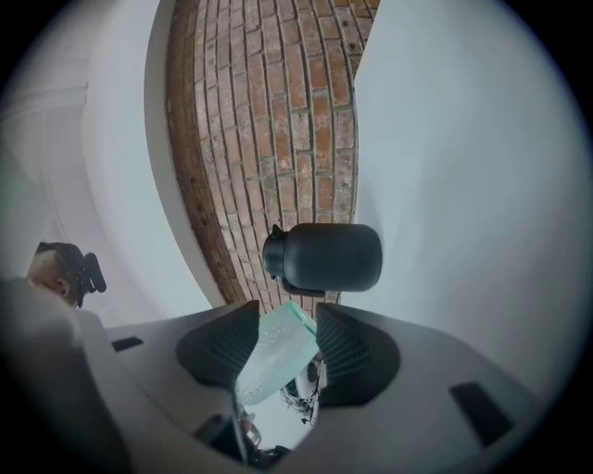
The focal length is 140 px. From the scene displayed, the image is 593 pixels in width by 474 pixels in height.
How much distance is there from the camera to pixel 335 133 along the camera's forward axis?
1.047 ft

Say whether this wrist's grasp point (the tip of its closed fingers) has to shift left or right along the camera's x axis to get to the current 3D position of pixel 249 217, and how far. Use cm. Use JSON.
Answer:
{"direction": "left", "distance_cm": 15.0}

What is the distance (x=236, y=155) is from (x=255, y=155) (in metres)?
0.069

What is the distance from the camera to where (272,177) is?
0.419 m

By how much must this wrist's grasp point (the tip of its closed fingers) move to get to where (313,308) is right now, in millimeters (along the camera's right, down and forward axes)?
(120, 322, 570)

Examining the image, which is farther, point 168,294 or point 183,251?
point 168,294

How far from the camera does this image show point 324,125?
0.314m

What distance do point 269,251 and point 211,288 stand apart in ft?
2.069

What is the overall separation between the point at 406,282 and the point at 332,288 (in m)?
0.136

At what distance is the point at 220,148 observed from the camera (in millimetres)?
404

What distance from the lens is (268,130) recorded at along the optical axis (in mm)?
352

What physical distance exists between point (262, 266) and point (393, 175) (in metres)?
0.571

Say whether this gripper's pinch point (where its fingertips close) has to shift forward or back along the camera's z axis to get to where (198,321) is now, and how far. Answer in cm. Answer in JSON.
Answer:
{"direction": "back", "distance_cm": 5.3}

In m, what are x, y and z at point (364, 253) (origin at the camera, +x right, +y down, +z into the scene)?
(0.118, 0.027, 0.212)

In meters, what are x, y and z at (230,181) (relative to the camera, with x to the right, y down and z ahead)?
(-0.219, -0.195, 0.457)

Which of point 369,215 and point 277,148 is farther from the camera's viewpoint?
point 277,148

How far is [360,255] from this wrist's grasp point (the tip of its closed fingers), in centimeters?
16.1

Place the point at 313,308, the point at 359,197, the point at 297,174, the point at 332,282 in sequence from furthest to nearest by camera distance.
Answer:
the point at 313,308 > the point at 297,174 > the point at 359,197 > the point at 332,282

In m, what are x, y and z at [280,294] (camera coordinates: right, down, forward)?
(-0.059, 0.297, 0.682)

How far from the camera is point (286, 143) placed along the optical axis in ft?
1.180

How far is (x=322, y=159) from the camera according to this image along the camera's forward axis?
1.186 ft

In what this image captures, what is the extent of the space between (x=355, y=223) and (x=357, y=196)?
83 mm

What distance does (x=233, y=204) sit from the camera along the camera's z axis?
49.7 cm

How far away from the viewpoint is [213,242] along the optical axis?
61.6cm

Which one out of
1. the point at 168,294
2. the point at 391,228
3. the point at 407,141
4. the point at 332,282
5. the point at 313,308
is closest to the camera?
the point at 407,141

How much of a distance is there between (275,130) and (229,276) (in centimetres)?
70.3

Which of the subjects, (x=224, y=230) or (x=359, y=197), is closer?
(x=359, y=197)
